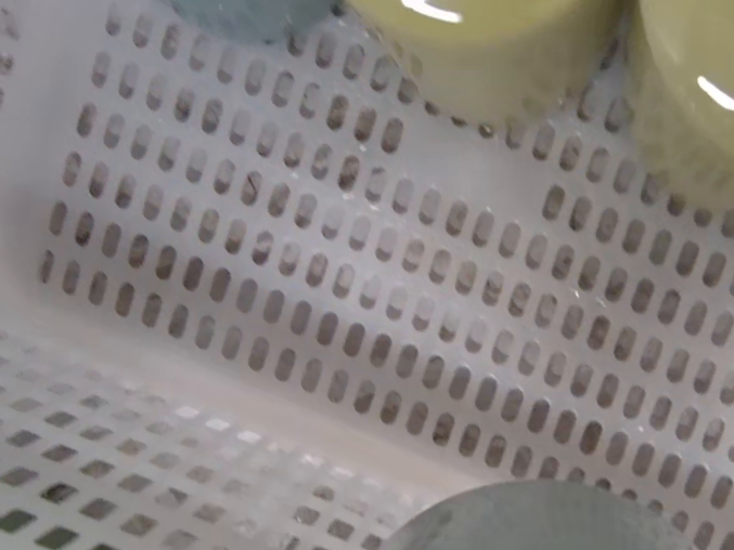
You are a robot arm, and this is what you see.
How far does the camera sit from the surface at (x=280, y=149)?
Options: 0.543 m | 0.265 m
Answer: 0.265 m
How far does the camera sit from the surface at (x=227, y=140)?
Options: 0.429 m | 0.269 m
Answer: 0.269 m
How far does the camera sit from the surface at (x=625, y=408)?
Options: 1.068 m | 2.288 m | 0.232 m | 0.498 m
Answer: 0.232 m
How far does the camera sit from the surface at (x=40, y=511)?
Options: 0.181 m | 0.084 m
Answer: 0.181 m
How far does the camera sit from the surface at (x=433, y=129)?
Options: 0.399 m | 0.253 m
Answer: 0.253 m
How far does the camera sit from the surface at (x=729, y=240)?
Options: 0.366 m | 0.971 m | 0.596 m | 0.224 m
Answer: 0.224 m
